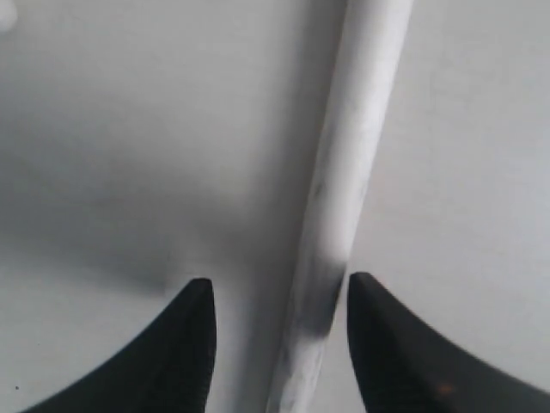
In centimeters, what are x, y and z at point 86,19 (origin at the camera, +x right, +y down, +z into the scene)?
(-4.9, -4.4, 11.1)

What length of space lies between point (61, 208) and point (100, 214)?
0.039ft

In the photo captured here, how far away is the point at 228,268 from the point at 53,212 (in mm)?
56

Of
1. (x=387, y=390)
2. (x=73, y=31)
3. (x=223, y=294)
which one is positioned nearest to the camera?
(x=387, y=390)

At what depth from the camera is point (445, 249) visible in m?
0.124

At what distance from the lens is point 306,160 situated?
119 mm

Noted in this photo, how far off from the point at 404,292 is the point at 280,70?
75 mm

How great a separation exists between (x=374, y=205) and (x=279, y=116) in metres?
0.037

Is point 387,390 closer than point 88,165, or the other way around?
point 387,390

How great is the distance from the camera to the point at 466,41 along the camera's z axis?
0.106 meters

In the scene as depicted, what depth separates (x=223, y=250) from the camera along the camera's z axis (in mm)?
129

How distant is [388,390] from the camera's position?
8.5 cm

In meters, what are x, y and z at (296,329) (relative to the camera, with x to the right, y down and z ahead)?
(0.007, 0.043, 0.130)

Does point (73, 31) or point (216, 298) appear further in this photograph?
point (216, 298)

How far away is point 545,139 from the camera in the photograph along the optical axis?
112 mm

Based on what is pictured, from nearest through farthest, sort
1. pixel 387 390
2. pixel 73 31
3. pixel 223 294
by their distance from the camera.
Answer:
pixel 387 390 → pixel 73 31 → pixel 223 294

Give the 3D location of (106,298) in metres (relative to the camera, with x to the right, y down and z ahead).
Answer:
(-0.054, 0.035, 0.138)

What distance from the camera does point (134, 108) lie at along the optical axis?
118 millimetres

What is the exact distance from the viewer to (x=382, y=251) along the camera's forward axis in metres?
0.126

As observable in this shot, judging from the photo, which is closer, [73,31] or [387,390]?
[387,390]

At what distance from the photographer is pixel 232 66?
0.112 meters

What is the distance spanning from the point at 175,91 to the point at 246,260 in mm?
54

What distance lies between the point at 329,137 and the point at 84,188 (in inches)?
2.90
